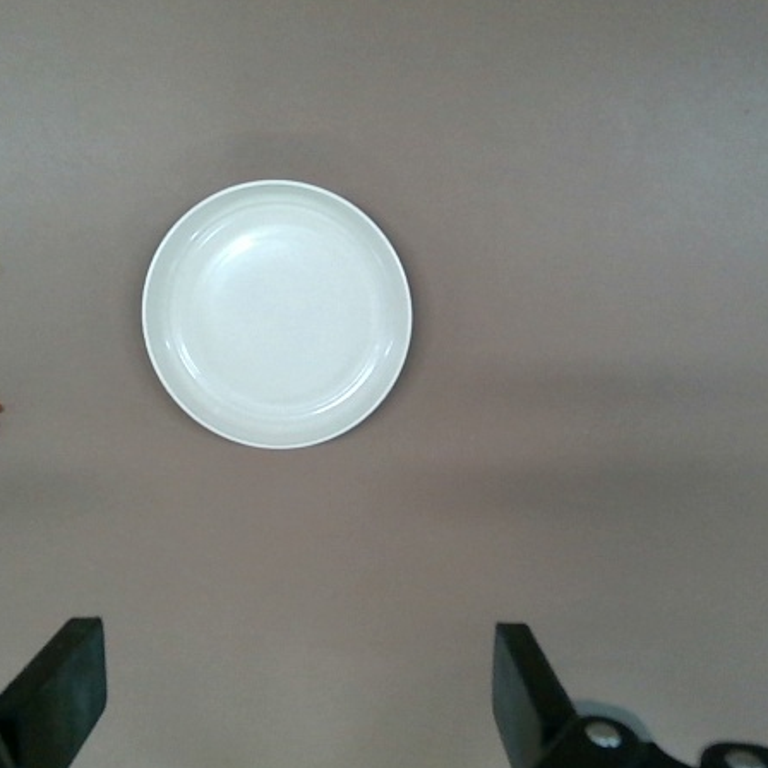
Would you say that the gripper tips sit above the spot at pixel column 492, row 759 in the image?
Yes.
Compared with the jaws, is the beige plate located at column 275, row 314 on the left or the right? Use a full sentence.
Relative to the gripper, the beige plate located at column 275, row 314 is on the left.
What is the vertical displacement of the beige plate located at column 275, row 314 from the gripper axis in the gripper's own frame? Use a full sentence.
To bring the jaws onto the beige plate located at column 275, row 314 vertically in the wrist view, the gripper should travel 8.1 cm up.
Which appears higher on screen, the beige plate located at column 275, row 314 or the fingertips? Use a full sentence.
In the image, the beige plate located at column 275, row 314 appears higher than the fingertips.
